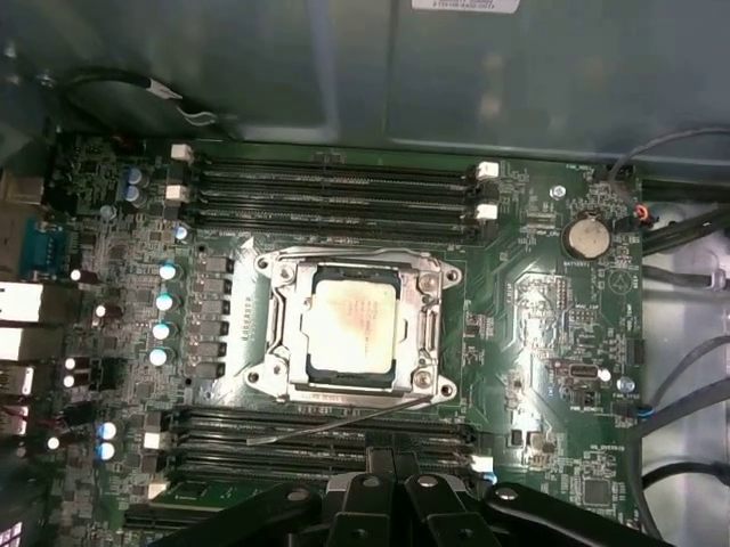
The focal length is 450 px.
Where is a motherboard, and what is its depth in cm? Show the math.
Pixel: (275, 291)
Opposite edges: (64, 340), (641, 340)
Size in the image = 641 - 64 = 577 px
Real size ≈ 28.9 cm
Depth = focal length × real size / size in the image = 450 × 28.9 / 577 = 22.5 cm
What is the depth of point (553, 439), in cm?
22.1
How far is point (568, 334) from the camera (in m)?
0.226
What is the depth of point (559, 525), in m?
0.097
